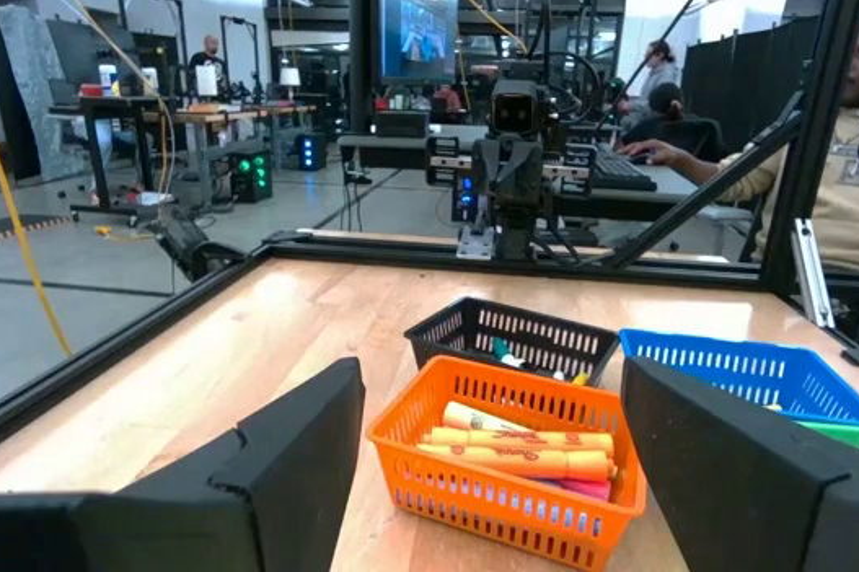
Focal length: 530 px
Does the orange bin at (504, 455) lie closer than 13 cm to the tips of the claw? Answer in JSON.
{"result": false}
